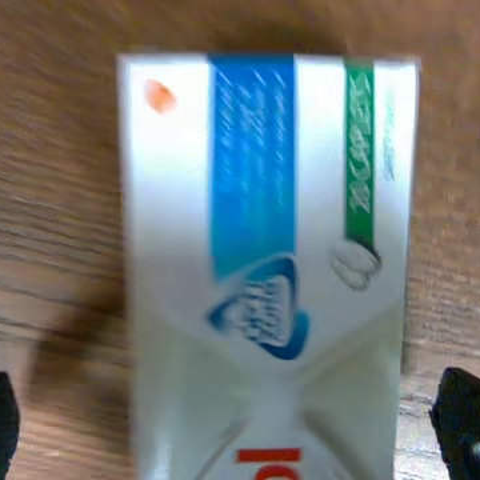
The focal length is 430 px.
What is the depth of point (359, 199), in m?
0.075
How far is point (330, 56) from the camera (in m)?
0.100
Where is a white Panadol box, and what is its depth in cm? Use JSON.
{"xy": [266, 144], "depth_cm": 7.3}
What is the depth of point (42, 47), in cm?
9.7
